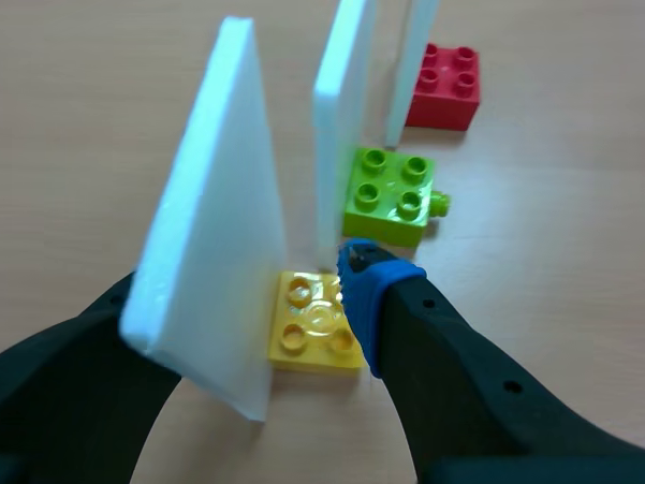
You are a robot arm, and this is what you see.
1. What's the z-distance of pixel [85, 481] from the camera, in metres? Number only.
0.071
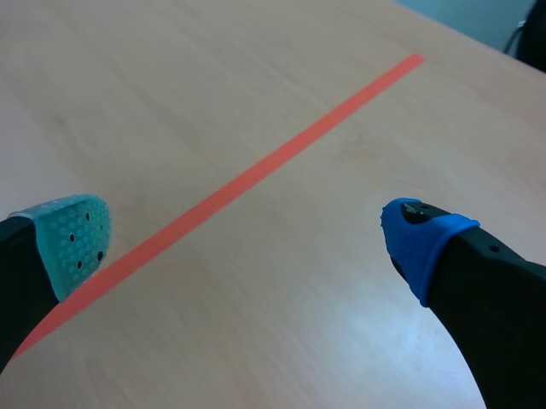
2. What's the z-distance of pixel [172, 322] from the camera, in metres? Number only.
0.280
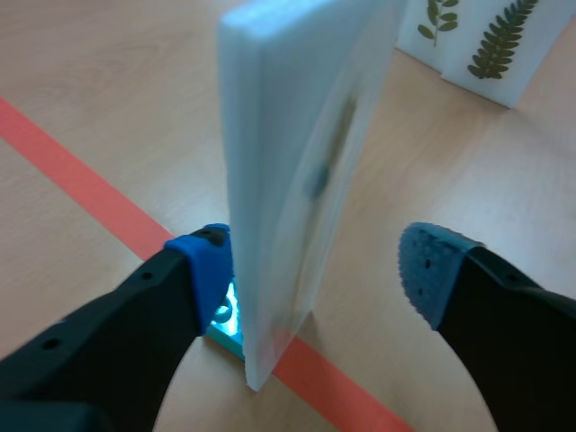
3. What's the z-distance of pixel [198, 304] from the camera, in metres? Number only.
0.110
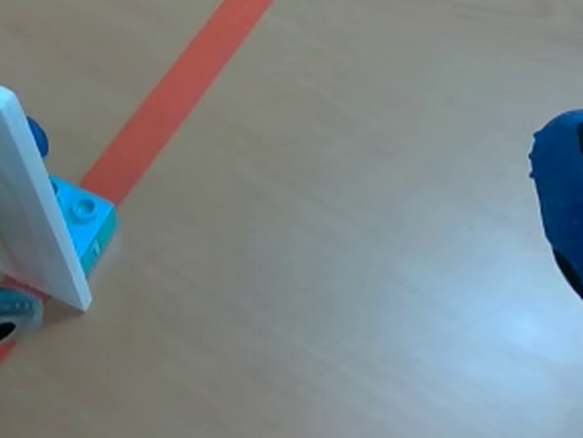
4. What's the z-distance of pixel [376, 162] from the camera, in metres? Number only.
0.346
